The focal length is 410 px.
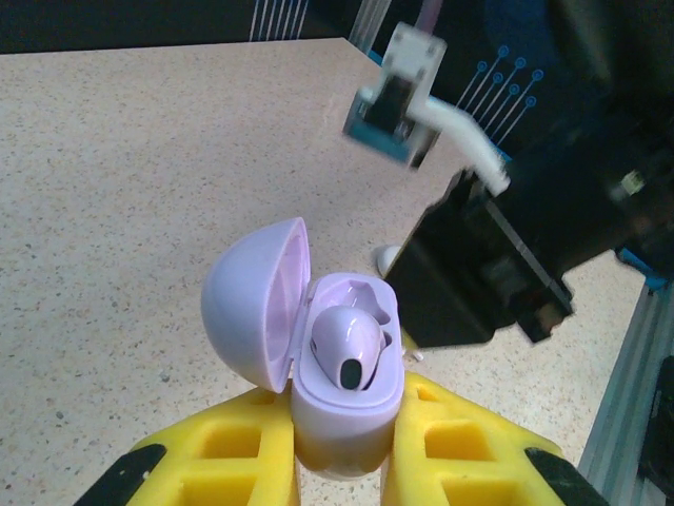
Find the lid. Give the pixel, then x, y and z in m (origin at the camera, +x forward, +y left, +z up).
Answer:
[253, 306], at (0.065, 0.013, -0.009)

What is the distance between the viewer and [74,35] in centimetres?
49.2

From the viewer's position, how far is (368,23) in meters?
0.826

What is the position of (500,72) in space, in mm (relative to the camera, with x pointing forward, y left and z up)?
(723, -291, 320)

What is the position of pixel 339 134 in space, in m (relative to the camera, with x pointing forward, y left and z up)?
(0.587, -0.004, 0.169)

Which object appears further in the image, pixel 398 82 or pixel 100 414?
pixel 100 414

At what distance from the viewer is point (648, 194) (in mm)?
148

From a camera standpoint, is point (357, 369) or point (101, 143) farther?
point (101, 143)

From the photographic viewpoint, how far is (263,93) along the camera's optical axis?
23.14 inches

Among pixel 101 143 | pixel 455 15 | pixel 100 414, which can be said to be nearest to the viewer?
pixel 100 414

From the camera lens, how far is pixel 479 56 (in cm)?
73.6

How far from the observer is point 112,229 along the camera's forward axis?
35.6cm

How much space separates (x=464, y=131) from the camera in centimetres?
16.7

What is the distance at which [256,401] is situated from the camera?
0.252ft

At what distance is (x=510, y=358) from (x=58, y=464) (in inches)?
15.32

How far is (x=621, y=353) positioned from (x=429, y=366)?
0.286 m

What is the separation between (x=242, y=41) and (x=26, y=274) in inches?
20.44

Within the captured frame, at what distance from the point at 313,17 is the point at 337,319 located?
31.75 inches

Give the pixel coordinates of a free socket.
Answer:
(358, 290)
